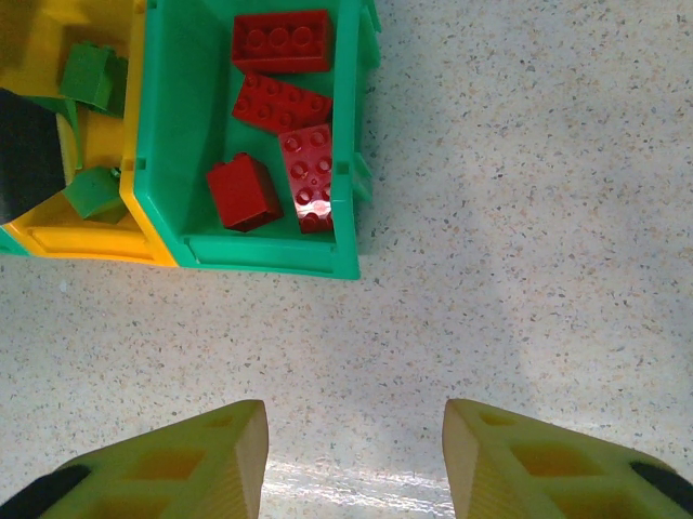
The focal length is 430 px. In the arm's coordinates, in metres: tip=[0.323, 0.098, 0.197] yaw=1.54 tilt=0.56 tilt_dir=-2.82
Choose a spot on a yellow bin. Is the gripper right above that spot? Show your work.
Yellow bin: pixel (39, 29)
Going straight down, the gripper lands at: (413, 333)
Error right in the picture ≈ -0.244 m
Error up in the picture ≈ 0.209 m
Picture right, in the arm's axes = (cos(yaw), sin(yaw)) = (cos(1.54), sin(1.54)) = (0.031, 1.000)
Picture up, in the arm's axes = (-sin(yaw), cos(yaw)) = (-1.000, 0.031)
Move = error right * picture right + error up * picture up = -0.244 * (0.031, 1.000) + 0.209 * (-1.000, 0.031) = (-0.217, -0.238) m
Target = tip + move = (0.323, 0.098) + (-0.217, -0.238) = (0.106, -0.140) m
Length of the move = sqrt((-0.217)^2 + (-0.238)^2) = 0.322 m
Lined up (within 0.02 m)? 0.322 >= 0.02, so no
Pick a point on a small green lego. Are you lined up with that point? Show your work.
Small green lego: pixel (94, 78)
Going straight down, the gripper lands at: (413, 333)
Error right in the picture ≈ -0.212 m
Error up in the picture ≈ 0.178 m
Picture right, in the arm's axes = (cos(yaw), sin(yaw)) = (cos(1.54), sin(1.54)) = (0.031, 1.000)
Picture up, in the arm's axes = (-sin(yaw), cos(yaw)) = (-1.000, 0.031)
Move = error right * picture right + error up * picture up = -0.212 * (0.031, 1.000) + 0.178 * (-1.000, 0.031) = (-0.185, -0.206) m
Target = tip + move = (0.323, 0.098) + (-0.185, -0.206) = (0.138, -0.108) m
Length of the move = sqrt((-0.185)^2 + (-0.206)^2) = 0.277 m
Lined up (within 0.02 m)? 0.277 >= 0.02, so no
